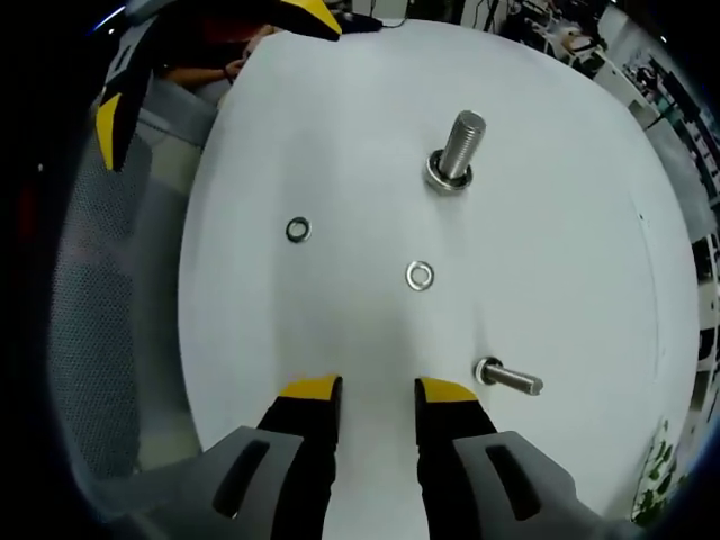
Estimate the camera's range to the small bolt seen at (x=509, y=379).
102 millimetres.
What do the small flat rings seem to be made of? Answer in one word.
Metal
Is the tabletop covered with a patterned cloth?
No, it's plain and bare.
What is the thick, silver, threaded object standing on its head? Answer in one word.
Bolt
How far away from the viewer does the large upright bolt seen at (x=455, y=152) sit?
128 millimetres.
